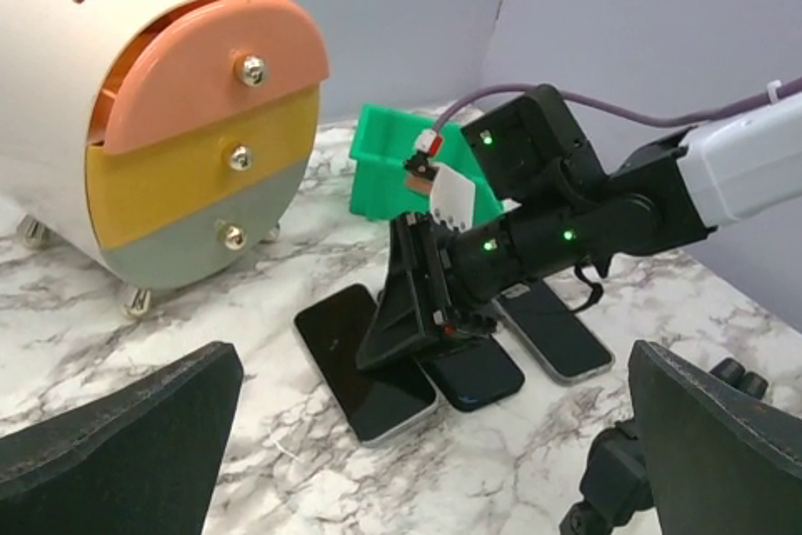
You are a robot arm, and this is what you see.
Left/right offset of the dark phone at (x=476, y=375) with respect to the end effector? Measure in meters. 0.017 m right, approximately.
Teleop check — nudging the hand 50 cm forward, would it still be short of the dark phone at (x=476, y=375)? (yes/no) No
